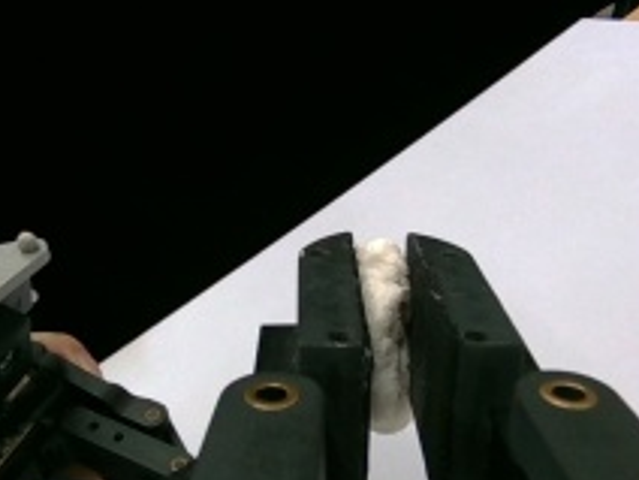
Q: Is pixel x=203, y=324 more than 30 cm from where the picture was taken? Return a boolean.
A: true
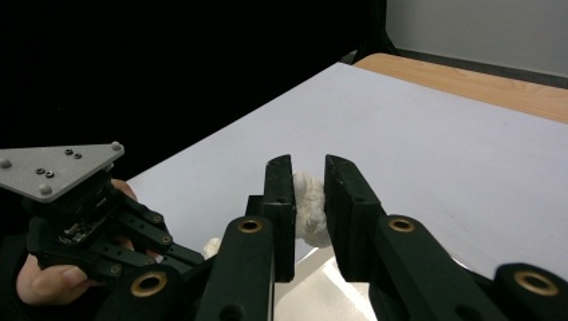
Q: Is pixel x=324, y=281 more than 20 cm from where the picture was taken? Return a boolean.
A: true
